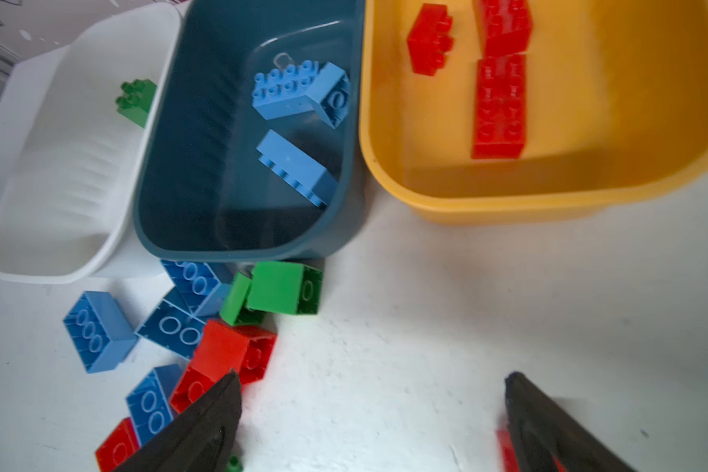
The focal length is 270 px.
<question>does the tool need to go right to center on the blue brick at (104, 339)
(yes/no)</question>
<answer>no</answer>
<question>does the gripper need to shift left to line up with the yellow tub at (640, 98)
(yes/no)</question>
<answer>no</answer>
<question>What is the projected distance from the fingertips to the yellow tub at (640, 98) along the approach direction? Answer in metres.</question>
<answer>0.107 m</answer>
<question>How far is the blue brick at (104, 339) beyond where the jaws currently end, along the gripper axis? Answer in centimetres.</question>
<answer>10.3 cm</answer>
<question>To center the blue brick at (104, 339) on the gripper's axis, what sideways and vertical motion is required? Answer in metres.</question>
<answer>left by 0.226 m; down by 0.088 m</answer>
